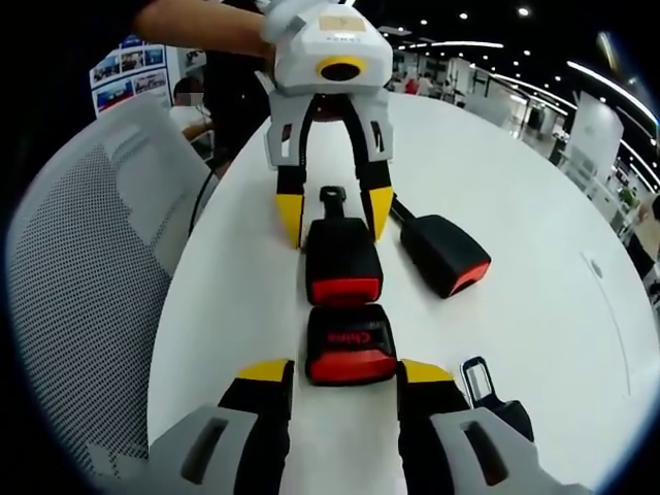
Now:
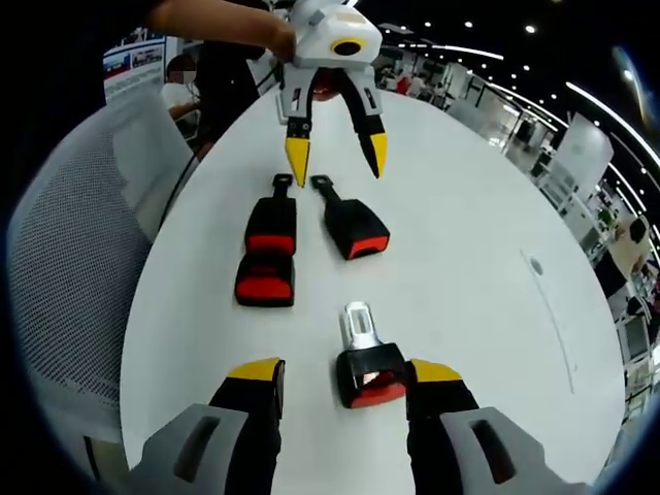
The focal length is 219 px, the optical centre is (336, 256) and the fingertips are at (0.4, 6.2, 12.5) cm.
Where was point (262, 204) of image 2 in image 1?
[315, 229]
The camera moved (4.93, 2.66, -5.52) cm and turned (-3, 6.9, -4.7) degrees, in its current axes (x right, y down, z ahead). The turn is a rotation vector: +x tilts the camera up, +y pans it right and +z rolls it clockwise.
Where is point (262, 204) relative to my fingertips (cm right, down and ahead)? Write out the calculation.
Match in image 1: (315, 229)
Lens distortion: too large to triangulate
Depth by eye ~ 22.3 cm
Right of the camera ~ -8.0 cm
Down from the camera ~ -5.6 cm
From the fingertips = (right, down, depth) - fingertips = (-8.0, -5.6, 22.3) - (0.4, 6.2, 12.5) = (-8.4, -11.8, 9.8) cm
Between the fingers? no
